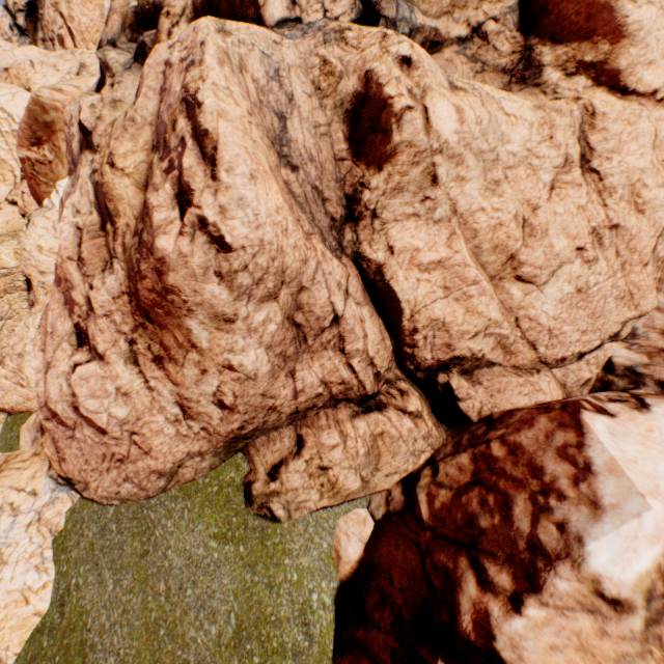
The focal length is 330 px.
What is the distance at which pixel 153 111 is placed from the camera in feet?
16.5

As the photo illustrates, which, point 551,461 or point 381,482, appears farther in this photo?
point 381,482

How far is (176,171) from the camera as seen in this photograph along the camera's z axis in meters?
3.88

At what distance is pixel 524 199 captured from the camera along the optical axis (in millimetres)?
4949

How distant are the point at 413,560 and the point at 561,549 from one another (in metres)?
1.82

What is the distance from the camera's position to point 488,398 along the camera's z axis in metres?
5.17

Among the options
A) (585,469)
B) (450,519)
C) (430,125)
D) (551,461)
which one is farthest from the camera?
(430,125)

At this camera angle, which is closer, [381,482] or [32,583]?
[381,482]

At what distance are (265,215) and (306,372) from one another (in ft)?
7.63

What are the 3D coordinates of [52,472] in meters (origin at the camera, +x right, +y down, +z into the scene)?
(-5.40, 2.71, 6.41)

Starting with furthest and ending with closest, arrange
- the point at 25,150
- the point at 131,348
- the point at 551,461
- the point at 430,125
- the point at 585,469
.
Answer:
the point at 25,150 → the point at 131,348 → the point at 430,125 → the point at 551,461 → the point at 585,469

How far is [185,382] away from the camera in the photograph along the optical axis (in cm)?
479

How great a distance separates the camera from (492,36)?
209 inches

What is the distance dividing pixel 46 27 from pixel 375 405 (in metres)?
115

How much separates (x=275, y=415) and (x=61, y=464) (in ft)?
13.8

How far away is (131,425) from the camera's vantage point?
5270mm

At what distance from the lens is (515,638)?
2994 mm

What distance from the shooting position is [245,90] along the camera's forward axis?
4.14m

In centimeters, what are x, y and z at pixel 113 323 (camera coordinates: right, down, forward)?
(-321, -13, 488)

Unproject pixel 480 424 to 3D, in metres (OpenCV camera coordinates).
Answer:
(2.28, 1.42, 5.07)

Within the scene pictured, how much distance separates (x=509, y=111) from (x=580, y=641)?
6.18m

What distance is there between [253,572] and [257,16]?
8338 millimetres

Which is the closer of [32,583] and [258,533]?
[258,533]
